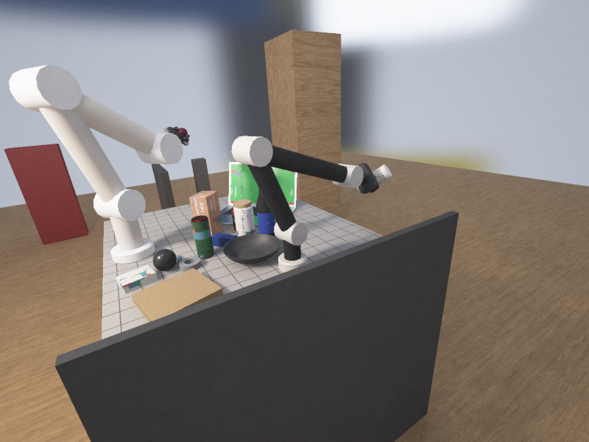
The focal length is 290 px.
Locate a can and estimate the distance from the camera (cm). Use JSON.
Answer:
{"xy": [202, 236], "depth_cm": 90.6}

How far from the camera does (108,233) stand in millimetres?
1190

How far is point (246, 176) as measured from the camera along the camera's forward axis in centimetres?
139.4

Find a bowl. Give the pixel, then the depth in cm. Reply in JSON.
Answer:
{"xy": [251, 248], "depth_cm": 97.5}

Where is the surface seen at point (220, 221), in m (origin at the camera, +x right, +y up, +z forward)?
(-0.283, -0.001, 1.113)

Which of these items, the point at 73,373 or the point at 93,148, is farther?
the point at 93,148

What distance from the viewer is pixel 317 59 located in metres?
2.252

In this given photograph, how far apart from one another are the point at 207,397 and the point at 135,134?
2.429 feet

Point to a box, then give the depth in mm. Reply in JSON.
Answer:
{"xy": [175, 295], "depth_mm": 717}

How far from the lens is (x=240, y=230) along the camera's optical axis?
1.066 m

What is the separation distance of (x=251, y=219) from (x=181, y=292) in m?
0.406

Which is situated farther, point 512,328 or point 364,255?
point 512,328

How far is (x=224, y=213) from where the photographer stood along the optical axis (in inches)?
51.48

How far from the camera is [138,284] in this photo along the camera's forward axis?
795 mm

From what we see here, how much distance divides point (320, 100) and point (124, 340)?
2.316m

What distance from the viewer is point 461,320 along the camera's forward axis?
1.504 m

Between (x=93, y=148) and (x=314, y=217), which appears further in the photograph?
(x=314, y=217)

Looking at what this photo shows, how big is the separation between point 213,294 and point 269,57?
90.29 inches

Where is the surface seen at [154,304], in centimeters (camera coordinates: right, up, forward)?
(-32.9, -19.7, 68.5)

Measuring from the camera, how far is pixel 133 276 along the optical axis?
0.808m

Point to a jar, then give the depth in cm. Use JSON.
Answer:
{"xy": [244, 217], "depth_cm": 104.5}
